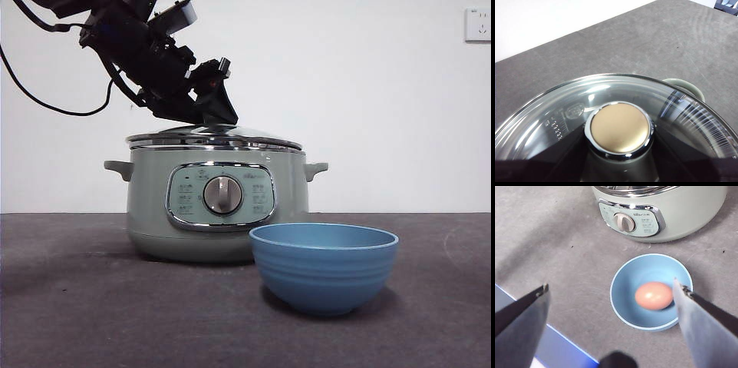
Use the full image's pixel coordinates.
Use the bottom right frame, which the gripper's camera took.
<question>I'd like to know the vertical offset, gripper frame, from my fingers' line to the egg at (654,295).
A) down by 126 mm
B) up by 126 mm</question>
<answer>A)</answer>
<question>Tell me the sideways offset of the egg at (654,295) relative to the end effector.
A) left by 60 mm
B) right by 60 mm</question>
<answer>B)</answer>
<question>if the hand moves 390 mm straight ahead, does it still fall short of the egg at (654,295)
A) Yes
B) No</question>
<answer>B)</answer>
